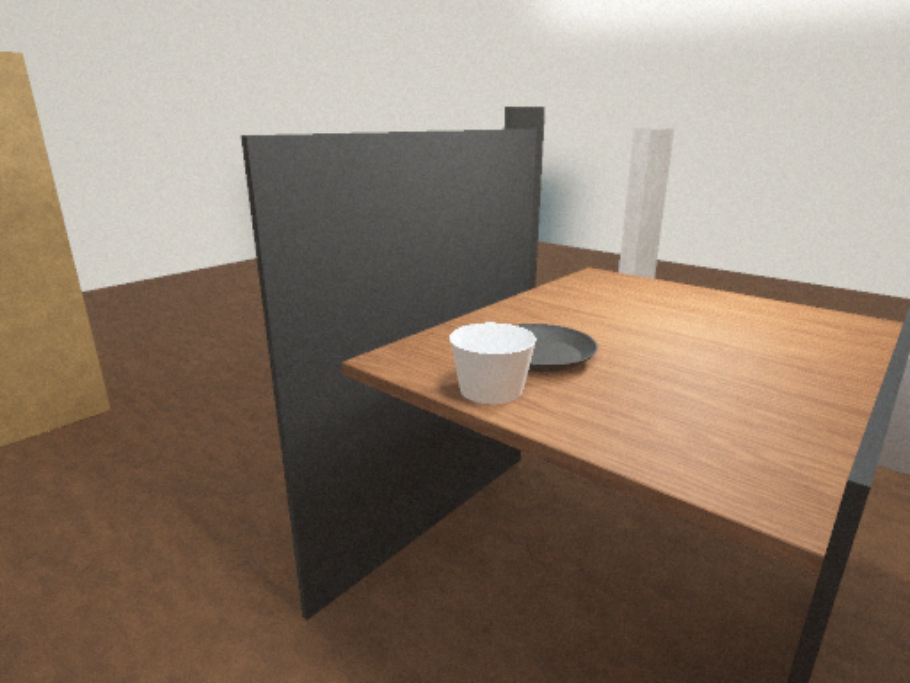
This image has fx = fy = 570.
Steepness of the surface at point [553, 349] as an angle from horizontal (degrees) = 1
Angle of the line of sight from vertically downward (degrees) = 69
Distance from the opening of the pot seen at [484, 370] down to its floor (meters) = 0.097
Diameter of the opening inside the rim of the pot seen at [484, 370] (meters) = 0.143
